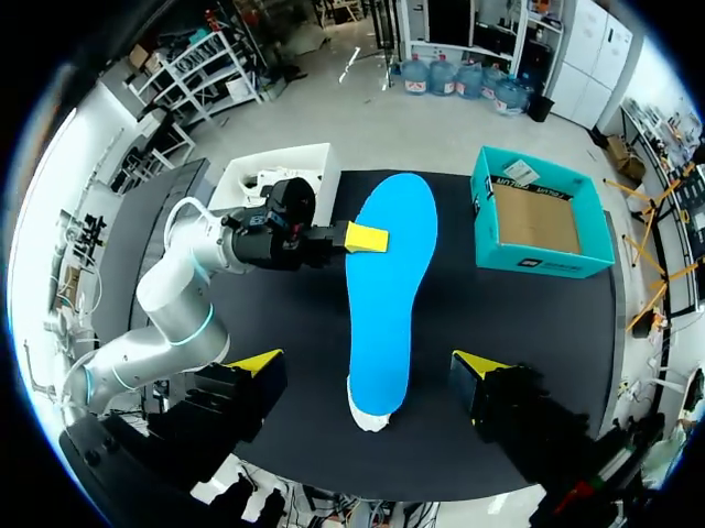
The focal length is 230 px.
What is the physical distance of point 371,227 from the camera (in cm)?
23.7

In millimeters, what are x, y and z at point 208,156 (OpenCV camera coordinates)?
(-2016, -1437, 2131)

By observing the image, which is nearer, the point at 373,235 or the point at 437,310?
the point at 373,235

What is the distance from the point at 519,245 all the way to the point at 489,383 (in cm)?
43.2

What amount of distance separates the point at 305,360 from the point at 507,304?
53.9 cm

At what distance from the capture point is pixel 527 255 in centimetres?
42.8

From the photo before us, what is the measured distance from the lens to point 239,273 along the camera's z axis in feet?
0.927

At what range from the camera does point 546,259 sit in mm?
420

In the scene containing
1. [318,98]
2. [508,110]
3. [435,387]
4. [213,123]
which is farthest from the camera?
[213,123]

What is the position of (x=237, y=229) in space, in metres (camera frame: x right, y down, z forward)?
(-0.155, -0.049, 0.238)

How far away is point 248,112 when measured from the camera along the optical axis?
7.440 feet

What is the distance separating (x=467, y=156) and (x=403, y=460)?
1.925m

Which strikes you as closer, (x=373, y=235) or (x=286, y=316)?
(x=373, y=235)

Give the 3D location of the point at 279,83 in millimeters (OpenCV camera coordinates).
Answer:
(-1224, -2563, 2196)

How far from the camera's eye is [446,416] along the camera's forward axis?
46.2 centimetres

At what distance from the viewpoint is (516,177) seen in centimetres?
54.9

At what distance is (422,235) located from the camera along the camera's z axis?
22.1 cm

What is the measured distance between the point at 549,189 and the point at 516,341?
1.614ft

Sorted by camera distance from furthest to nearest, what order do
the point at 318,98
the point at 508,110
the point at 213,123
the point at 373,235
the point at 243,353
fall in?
the point at 213,123 → the point at 318,98 → the point at 508,110 → the point at 243,353 → the point at 373,235

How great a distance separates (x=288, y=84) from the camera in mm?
2350

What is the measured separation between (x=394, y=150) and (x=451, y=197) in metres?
1.290

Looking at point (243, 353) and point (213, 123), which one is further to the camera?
point (213, 123)

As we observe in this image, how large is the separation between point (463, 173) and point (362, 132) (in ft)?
3.060
